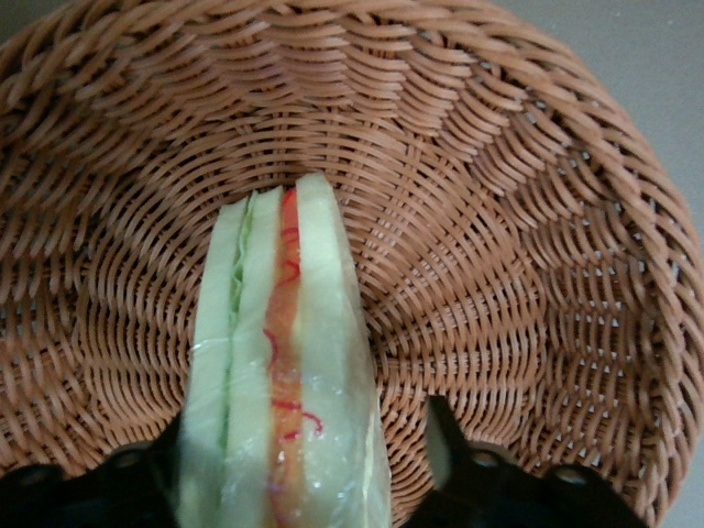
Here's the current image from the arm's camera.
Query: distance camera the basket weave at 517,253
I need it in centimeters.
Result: It's about 17.9 centimeters away.
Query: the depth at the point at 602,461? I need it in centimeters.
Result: 17.1 centimeters.
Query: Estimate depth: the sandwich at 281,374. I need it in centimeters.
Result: The camera is 11.9 centimeters from the sandwich at 281,374.
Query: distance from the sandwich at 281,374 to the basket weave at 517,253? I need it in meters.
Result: About 0.113 meters, straight-line.
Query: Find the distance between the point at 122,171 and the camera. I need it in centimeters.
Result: About 17.3 centimeters.
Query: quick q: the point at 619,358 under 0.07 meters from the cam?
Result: Nope
